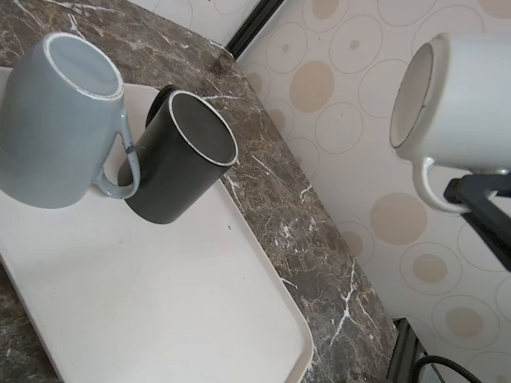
Q: Dragging the tray at (169, 322) to the right in the image: away from the centre or toward the centre?
A. toward the centre B. away from the centre
A: A.
Q: If this picture were projected onto a screen, which side would the tray at (169, 322) be on for the audience in front: right or left?
A. left B. right
A: A.
